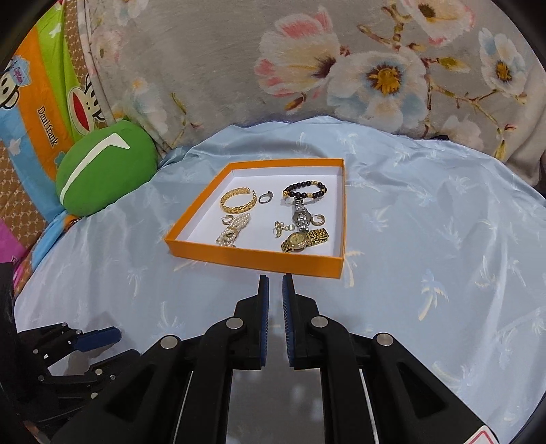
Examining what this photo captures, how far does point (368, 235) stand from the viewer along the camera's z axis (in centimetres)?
22.9

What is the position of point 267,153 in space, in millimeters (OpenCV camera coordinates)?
(-13, -149, 395)

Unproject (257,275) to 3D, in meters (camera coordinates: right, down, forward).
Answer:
(-0.017, 0.047, 0.213)

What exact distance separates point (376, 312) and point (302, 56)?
42.4 centimetres

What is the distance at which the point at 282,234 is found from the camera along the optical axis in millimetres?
254

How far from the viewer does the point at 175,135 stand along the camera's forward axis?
508 millimetres

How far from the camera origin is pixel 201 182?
398 mm

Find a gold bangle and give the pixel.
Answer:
(238, 202)

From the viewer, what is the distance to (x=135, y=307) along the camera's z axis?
0.632 ft

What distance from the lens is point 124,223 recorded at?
1.097 feet

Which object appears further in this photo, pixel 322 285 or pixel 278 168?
pixel 278 168

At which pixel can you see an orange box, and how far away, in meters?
(259, 255), 0.201 meters

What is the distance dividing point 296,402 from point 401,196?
281 millimetres

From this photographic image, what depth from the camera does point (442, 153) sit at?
0.965ft

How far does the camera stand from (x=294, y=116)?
415 millimetres

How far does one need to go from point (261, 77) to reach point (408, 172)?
0.34m

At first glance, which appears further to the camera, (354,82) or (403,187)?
(354,82)

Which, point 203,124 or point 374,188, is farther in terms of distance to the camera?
point 203,124

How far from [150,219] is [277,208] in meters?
0.23
